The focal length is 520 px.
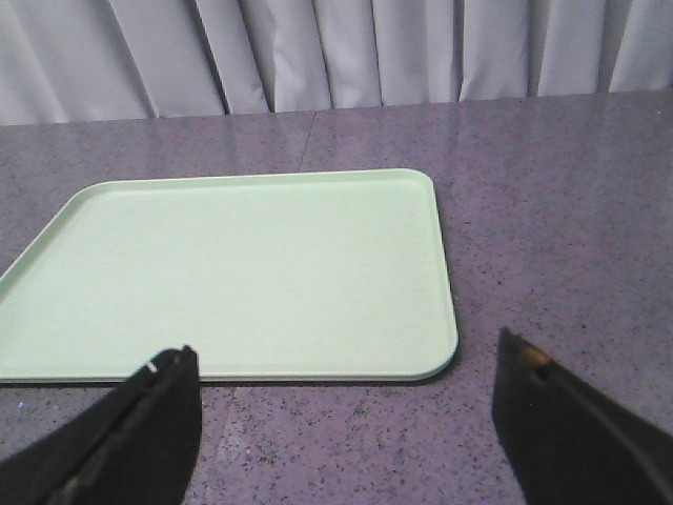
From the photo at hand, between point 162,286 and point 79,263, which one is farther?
point 79,263

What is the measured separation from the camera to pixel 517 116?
0.641m

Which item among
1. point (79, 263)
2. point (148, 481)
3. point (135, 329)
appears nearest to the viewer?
point (148, 481)

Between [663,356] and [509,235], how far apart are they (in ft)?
0.500

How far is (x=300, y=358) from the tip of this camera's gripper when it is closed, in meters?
0.248

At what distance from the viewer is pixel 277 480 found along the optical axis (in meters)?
0.293

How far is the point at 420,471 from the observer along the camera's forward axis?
0.288m

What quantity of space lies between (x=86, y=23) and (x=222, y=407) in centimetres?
59.0

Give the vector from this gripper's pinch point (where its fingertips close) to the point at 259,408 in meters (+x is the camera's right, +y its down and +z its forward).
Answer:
(-0.050, 0.075, 0.215)

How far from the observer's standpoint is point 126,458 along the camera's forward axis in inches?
3.23

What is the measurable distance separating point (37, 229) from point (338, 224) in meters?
0.311

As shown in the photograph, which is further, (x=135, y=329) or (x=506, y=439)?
(x=135, y=329)

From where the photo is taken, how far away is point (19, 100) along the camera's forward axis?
76.7 centimetres

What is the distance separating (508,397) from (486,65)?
2.067ft

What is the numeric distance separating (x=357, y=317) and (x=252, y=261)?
0.377ft

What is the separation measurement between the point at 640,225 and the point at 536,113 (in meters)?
0.247

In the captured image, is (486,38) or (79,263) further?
(486,38)

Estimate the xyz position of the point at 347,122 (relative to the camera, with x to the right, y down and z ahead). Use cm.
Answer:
(1.9, -15.4, 67.8)

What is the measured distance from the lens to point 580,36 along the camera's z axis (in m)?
0.632

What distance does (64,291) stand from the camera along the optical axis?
0.442m

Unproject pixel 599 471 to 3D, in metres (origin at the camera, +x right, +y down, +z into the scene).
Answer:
(0.037, 0.032, 0.073)

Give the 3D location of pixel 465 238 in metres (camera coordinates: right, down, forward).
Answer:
(0.116, -0.002, 0.454)

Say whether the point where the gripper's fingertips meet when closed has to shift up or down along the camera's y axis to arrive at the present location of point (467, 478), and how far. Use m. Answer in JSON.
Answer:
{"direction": "down", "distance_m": 0.097}

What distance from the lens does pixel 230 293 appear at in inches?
16.50

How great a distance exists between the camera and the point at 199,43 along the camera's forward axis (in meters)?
0.699

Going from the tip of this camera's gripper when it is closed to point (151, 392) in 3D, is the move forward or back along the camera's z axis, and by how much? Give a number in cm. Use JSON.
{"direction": "back", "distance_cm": 2.5}

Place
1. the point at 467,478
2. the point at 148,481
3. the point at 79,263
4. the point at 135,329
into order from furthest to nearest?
1. the point at 79,263
2. the point at 135,329
3. the point at 467,478
4. the point at 148,481
